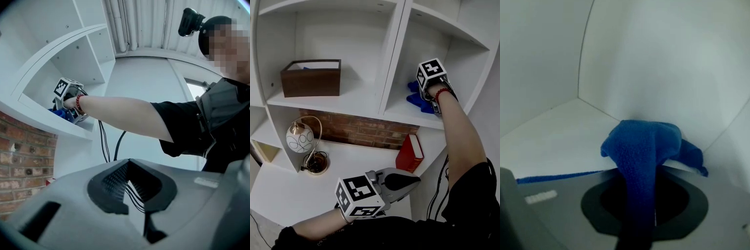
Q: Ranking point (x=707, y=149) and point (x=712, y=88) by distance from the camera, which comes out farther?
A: point (x=707, y=149)
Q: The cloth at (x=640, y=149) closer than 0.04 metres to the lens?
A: no
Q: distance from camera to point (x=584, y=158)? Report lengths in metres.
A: 0.136 metres
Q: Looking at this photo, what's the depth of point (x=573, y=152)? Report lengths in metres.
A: 0.139 metres
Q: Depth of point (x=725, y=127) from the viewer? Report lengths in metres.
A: 0.090 metres
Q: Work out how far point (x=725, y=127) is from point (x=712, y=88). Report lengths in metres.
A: 0.056 metres
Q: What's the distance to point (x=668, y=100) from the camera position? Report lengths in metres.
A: 0.117 metres
